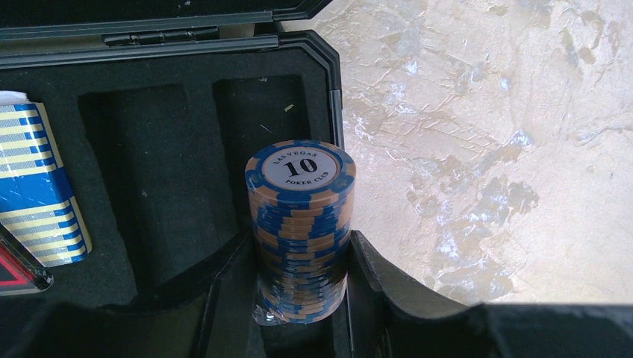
| depth at the blue striped card deck located at <36, 187> (millimeters) | 123 |
| point <269, 98> depth (from camera) (millimeters) | 165 |
| camera depth of point <275, 289> (millimeters) | 129 |
